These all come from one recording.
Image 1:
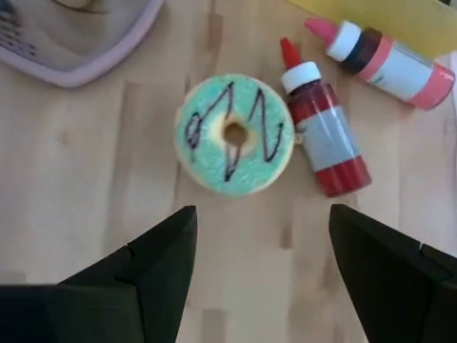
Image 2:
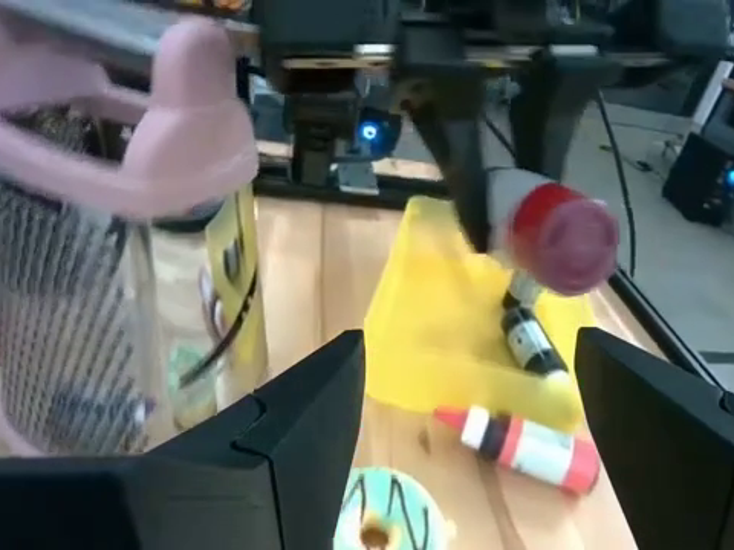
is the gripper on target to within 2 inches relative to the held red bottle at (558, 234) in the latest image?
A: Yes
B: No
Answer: A: Yes
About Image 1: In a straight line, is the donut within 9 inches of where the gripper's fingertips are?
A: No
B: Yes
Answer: B: Yes
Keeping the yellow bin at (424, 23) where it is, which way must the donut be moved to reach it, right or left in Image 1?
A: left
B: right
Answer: B: right
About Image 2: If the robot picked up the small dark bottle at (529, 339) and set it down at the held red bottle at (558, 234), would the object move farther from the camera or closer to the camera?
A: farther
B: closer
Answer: B: closer
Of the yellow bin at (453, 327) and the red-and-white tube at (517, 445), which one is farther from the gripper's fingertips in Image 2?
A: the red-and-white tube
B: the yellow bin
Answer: B: the yellow bin
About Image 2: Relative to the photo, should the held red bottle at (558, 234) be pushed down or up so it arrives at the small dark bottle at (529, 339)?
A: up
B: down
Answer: B: down
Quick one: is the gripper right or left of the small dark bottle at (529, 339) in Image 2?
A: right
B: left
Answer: B: left
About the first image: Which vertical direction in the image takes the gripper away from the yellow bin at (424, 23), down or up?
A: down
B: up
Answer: A: down
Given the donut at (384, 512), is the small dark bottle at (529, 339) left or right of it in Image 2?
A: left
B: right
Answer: B: right
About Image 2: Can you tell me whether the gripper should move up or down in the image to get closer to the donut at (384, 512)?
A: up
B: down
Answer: B: down
